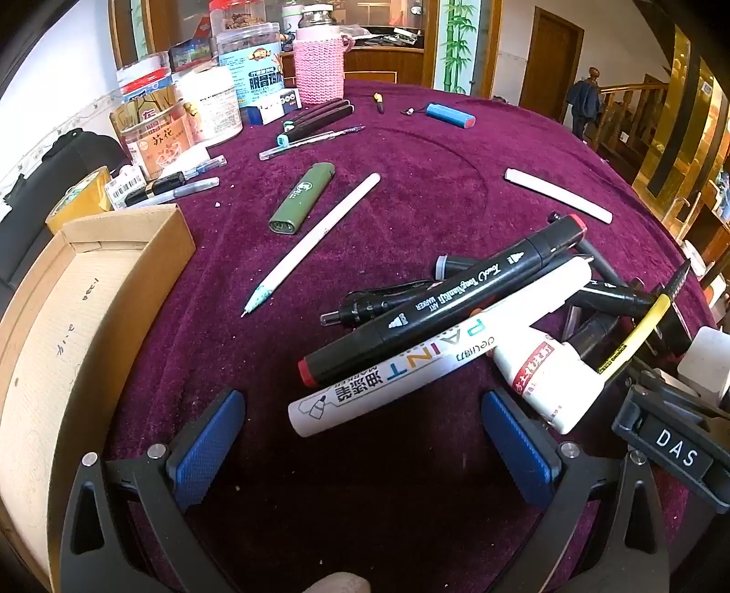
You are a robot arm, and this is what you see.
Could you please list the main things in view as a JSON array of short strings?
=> ["tablecloth", "cardboard box", "markers", "pens", "white bottle", "plastic jars", "roll of tape", "gripper jaws", "wooden door", "stair railing"]
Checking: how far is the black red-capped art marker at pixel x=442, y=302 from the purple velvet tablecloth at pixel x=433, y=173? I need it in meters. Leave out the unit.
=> 0.168
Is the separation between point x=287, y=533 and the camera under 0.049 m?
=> No.
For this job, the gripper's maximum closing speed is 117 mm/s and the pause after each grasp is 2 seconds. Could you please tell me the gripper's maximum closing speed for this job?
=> The gripper's maximum closing speed is 117 mm/s.
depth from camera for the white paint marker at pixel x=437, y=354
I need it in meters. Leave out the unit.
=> 0.093
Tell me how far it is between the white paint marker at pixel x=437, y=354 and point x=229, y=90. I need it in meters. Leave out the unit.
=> 0.376
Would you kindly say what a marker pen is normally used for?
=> A marker pen is normally used for writing, drawing or colouring on surfaces.
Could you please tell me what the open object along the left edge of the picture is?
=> It is an open cardboard box.
